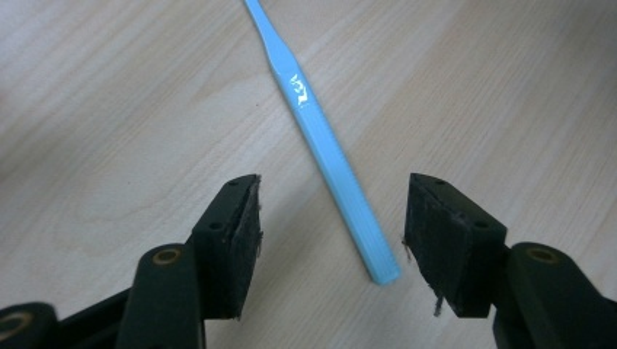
- How far does the camera sit from the spot at <473, 170>? Give it in cm. A rough figure will do. Just the number.
= 15
- Say whether the spot at <434, 71> is located less than 30 cm from the camera that shot this. Reply YES or NO.
= YES.
- Is it the case that the spot at <146, 269> is closer to the camera than the spot at <82, 250>? Reply YES or NO.
= YES.
